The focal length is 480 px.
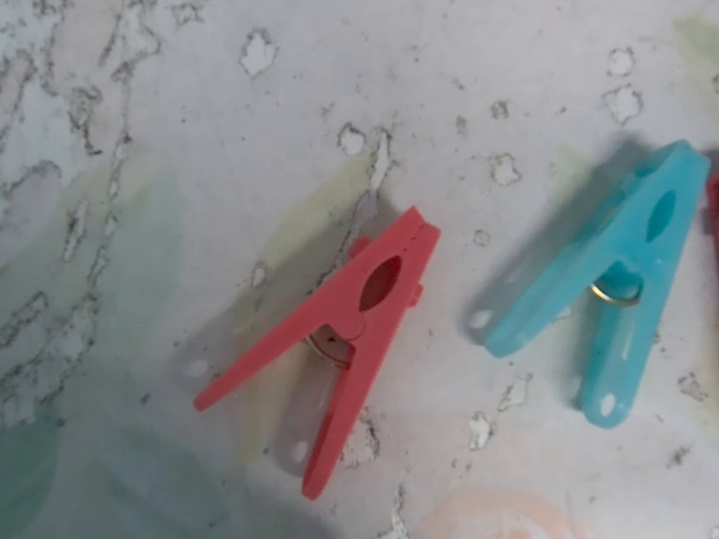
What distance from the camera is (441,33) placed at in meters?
0.108

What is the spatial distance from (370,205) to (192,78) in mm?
43

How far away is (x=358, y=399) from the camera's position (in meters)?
0.091

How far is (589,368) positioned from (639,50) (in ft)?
0.219

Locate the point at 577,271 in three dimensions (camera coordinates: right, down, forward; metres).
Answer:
(0.044, 0.001, 0.100)

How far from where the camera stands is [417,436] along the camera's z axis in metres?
0.101

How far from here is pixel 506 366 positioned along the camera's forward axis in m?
0.105

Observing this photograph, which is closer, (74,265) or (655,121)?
(74,265)

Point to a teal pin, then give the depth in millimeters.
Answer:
(626, 262), 100 millimeters

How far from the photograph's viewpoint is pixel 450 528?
0.331 ft

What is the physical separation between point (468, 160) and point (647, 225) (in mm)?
39

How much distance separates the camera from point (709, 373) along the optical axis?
0.369ft

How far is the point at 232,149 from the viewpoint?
10.0 cm

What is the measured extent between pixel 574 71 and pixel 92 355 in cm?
11.7

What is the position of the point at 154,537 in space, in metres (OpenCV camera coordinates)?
(-0.042, 0.052, 0.092)

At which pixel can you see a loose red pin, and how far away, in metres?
(359,329), 0.090 metres

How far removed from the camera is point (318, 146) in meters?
0.103
